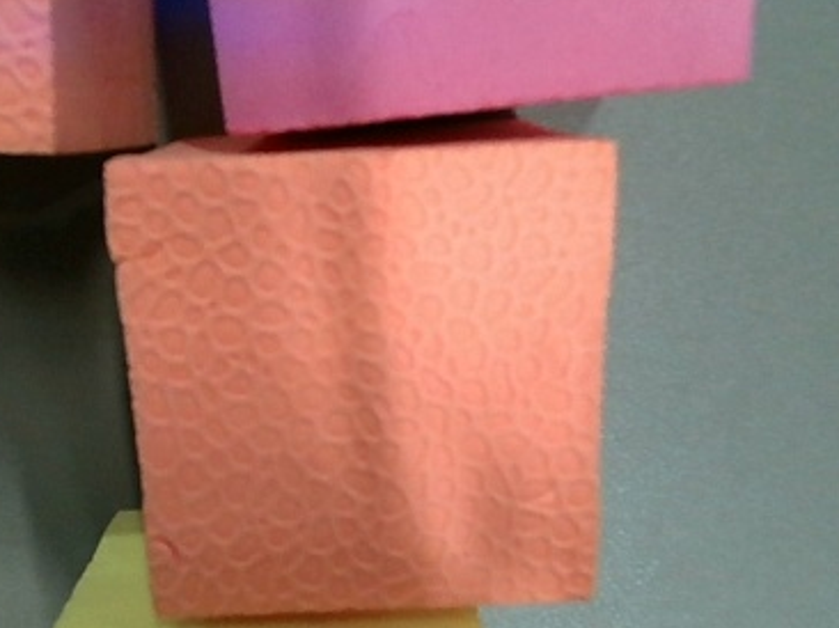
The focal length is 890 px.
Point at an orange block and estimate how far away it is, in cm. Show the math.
Position in the image: (365, 315)
Edges: (131, 383), (600, 355)
Size in the image = √((600 − 131)² + (383 − 355)²) = 470 px
Physical size ≈ 5.8 cm
Depth = focal length × physical size ÷ size in the image = 890 × 5.8 ÷ 470 = 11.0 cm
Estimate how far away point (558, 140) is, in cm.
10.5
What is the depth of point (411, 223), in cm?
10.5
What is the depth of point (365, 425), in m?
0.11
